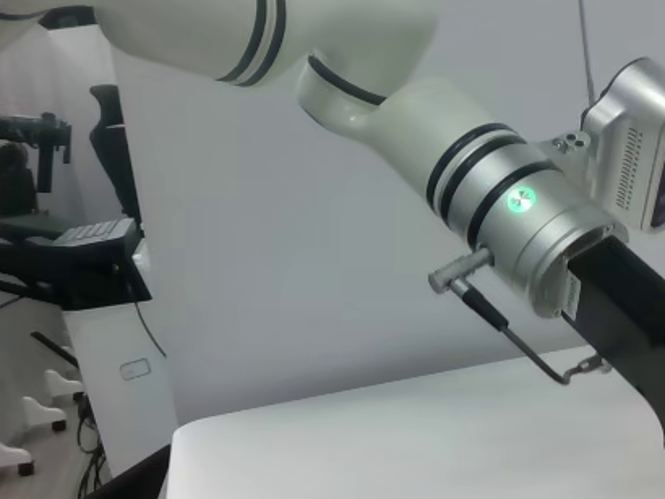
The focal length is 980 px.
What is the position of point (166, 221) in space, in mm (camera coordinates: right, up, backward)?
(-139, 24, -826)

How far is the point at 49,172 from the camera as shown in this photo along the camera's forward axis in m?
2.050

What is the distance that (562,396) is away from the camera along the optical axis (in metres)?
0.725

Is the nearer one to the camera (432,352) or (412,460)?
(412,460)

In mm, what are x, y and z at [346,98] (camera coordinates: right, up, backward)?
(8, 84, -543)

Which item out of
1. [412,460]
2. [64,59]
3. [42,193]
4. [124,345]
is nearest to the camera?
[412,460]

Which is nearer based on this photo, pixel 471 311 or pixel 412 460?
pixel 412 460

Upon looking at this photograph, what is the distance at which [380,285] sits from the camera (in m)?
0.849

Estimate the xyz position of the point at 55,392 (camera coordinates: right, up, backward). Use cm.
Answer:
(-99.4, -51.6, -359.0)

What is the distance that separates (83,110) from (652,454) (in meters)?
3.261

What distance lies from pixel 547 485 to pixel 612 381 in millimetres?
187

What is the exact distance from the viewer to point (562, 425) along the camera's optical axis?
668 mm

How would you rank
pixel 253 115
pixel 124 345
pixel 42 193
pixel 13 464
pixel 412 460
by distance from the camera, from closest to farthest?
pixel 412 460
pixel 253 115
pixel 124 345
pixel 42 193
pixel 13 464

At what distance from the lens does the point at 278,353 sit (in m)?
0.850

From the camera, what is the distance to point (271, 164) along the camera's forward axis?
825mm

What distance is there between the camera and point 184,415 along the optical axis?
84.9cm

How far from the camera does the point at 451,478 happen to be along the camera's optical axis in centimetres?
60.7

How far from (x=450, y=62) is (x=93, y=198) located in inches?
104.08

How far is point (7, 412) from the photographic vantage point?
329.8 cm

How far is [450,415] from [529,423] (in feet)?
0.213

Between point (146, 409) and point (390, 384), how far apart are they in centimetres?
95.7

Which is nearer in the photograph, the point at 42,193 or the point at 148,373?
the point at 148,373

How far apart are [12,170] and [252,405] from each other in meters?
1.310
